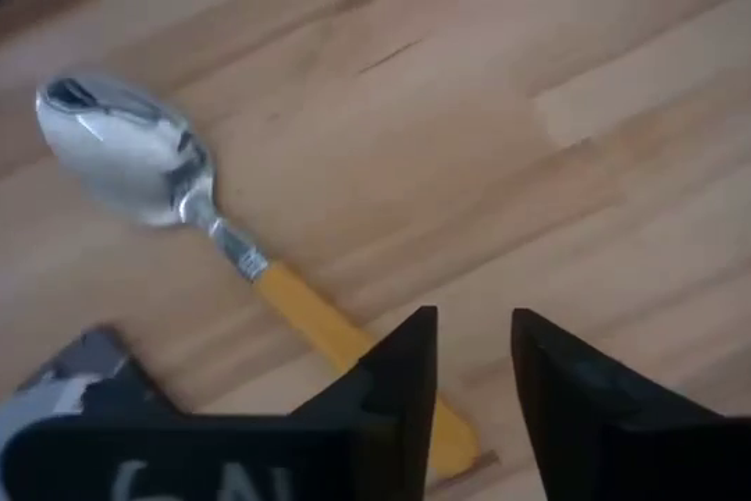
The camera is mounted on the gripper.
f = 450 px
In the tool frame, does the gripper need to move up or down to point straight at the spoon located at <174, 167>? up
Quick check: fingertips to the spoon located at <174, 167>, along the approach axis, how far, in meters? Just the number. 0.063
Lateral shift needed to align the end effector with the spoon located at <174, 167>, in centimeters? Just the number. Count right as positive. -10.5
